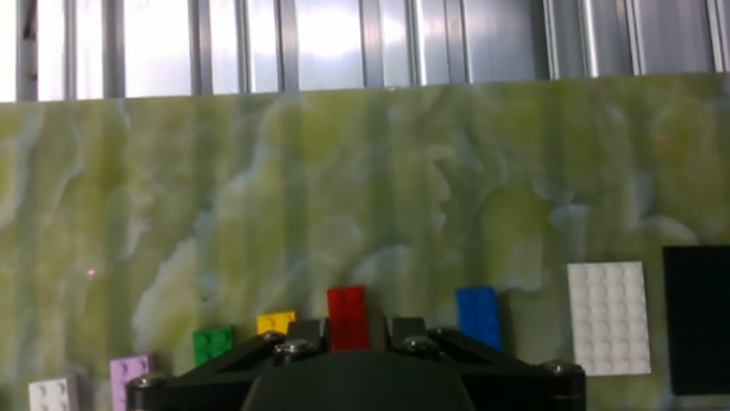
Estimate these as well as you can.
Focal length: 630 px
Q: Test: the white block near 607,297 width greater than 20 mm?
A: yes
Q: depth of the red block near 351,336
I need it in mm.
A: 268
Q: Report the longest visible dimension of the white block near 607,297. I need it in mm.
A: 47
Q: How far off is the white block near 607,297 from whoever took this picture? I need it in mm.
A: 278
